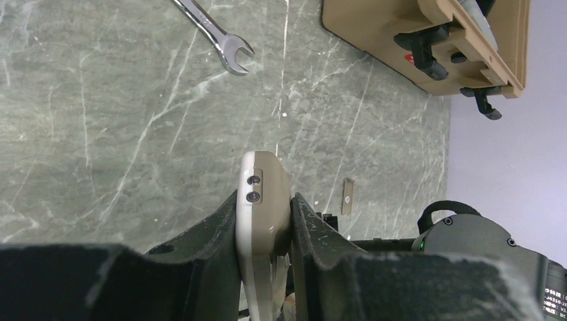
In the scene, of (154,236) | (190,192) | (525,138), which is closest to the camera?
(154,236)

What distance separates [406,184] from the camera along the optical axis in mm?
623

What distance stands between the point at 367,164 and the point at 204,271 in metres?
0.49

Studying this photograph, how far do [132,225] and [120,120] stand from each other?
100 millimetres

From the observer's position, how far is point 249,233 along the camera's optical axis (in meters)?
0.10

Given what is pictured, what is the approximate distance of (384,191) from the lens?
567 millimetres

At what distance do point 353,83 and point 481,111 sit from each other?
248 millimetres

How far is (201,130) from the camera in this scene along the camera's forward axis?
0.32 m

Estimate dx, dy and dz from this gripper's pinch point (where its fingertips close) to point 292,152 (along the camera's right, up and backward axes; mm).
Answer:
(20, 32, -258)

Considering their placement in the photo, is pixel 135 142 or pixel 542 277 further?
pixel 135 142

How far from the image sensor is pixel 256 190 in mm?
112

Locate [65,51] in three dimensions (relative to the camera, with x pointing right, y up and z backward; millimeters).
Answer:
(-182, 93, -240)

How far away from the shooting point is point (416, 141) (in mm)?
650

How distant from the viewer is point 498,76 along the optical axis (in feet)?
1.54

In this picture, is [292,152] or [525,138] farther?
[525,138]

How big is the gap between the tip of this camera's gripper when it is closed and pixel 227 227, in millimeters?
55

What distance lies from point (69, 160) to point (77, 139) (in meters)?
0.02

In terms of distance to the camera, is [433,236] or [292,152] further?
[292,152]

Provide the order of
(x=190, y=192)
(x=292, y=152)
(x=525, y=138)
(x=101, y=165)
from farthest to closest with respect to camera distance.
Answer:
(x=525, y=138) > (x=292, y=152) > (x=190, y=192) > (x=101, y=165)

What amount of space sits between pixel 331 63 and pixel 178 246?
433 millimetres

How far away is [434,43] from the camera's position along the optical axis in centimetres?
38.7

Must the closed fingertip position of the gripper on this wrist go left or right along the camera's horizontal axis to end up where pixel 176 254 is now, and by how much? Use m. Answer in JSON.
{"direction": "left", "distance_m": 0.020}

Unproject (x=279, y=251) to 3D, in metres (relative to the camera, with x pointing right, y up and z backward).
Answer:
(-0.001, -0.035, -0.112)

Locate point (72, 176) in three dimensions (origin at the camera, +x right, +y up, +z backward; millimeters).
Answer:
(-180, -12, -244)

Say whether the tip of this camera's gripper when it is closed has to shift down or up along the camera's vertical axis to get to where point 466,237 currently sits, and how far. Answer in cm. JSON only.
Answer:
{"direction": "down", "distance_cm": 2.9}

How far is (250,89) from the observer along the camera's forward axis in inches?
14.17

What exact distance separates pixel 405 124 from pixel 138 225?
547 mm
